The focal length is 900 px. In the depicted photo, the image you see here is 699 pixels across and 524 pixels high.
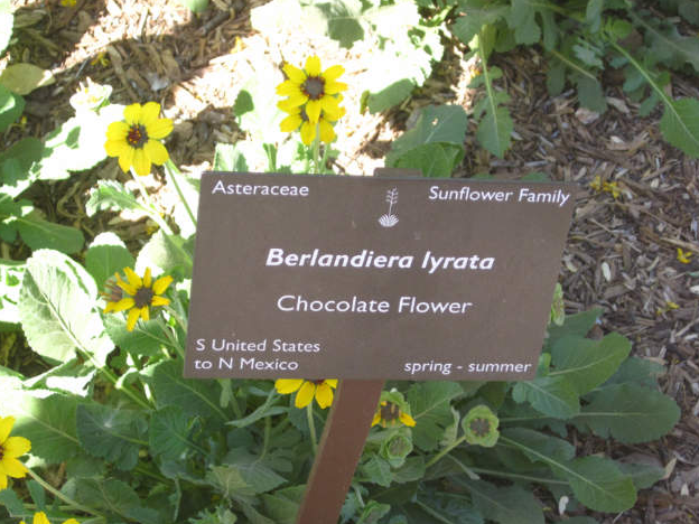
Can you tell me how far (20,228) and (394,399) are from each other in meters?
1.46

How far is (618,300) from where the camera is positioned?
283 centimetres

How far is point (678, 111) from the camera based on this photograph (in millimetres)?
2925

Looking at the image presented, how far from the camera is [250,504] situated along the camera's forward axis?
6.84ft

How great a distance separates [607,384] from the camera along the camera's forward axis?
263 centimetres

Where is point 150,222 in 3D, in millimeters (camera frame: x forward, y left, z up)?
(2933, 647, 129)

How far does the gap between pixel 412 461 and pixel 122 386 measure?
0.81 m

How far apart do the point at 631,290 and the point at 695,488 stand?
0.62 m

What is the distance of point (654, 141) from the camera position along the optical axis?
3.07m

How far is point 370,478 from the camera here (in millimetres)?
2000

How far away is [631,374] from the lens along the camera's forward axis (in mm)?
2620

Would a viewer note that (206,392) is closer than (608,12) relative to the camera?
Yes

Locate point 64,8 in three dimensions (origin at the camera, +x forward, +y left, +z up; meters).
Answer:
(3.33, 1.05, 0.93)

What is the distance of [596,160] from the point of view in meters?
3.03

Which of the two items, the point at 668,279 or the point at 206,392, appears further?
the point at 668,279

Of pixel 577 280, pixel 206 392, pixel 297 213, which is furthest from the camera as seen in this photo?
pixel 577 280

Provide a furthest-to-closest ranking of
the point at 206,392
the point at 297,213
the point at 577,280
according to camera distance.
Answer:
the point at 577,280 → the point at 206,392 → the point at 297,213

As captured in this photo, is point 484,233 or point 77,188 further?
point 77,188

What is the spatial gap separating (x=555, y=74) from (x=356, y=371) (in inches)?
75.3

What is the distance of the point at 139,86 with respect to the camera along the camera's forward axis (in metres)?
3.16

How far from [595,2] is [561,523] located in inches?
62.5

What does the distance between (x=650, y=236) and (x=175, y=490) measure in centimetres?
169

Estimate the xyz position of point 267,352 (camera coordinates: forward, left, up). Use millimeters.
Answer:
(1485, 136, -149)
